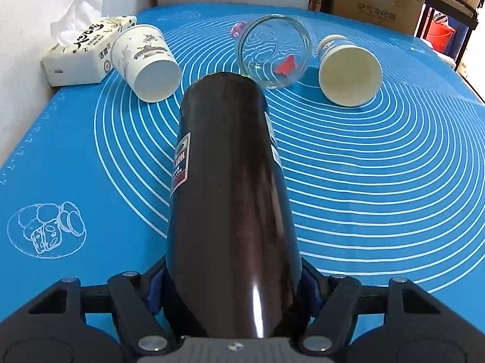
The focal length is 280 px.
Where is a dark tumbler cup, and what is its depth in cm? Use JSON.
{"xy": [229, 191], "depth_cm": 11.8}
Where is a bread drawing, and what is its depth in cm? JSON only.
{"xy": [47, 230], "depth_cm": 17.7}
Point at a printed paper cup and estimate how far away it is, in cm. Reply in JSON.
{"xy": [146, 60], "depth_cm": 23.3}
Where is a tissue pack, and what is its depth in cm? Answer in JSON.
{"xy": [83, 52], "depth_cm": 26.4}
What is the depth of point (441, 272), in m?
0.164
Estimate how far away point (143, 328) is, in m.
0.065
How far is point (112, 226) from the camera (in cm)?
18.3
